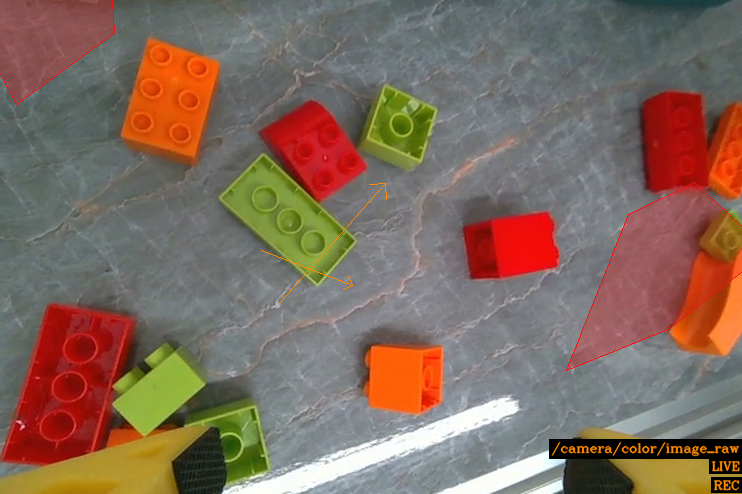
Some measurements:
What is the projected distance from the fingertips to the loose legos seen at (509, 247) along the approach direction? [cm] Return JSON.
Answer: {"estimate_cm": 16.9}
